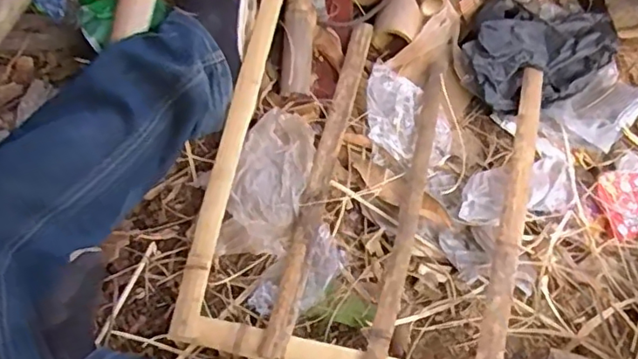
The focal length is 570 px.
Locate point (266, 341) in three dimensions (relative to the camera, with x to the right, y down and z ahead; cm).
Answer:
(-5.9, 18.3, 64.4)

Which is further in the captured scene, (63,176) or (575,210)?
(575,210)

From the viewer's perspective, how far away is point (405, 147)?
32.19 inches

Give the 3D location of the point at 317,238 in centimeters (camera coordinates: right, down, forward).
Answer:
(-0.2, 7.4, 71.0)

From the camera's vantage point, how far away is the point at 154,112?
0.71 m

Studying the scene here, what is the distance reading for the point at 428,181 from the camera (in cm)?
78.9

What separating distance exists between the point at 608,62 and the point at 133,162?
74.3cm

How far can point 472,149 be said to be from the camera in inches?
33.22

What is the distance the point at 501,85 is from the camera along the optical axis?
2.798 feet

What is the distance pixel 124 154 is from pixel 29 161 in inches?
3.79

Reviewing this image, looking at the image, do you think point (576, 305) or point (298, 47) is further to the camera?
point (298, 47)

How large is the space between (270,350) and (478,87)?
0.52 meters

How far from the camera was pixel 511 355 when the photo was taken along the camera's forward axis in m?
0.67

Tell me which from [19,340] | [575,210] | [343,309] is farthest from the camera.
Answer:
[575,210]

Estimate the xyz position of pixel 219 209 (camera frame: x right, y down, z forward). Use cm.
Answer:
(-12.3, 3.7, 71.2)

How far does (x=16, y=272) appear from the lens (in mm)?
558

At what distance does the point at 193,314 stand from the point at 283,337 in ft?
0.37

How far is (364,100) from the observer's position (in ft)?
2.77

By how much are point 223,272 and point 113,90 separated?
0.845 ft

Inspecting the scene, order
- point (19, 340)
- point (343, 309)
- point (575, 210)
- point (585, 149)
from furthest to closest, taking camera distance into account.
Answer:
point (585, 149) → point (575, 210) → point (343, 309) → point (19, 340)

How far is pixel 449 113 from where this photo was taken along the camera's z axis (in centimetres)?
86.2

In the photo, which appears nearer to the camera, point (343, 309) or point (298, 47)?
point (343, 309)

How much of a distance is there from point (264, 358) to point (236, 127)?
0.30 metres
